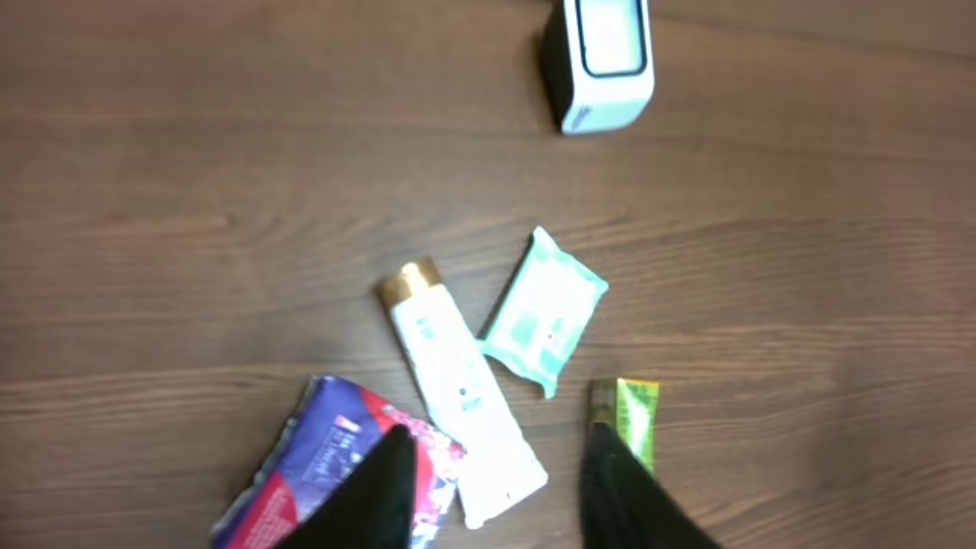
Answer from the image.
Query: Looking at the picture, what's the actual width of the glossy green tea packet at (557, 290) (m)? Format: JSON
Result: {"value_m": 0.077}
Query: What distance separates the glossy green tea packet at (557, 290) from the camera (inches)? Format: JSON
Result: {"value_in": 17.6}
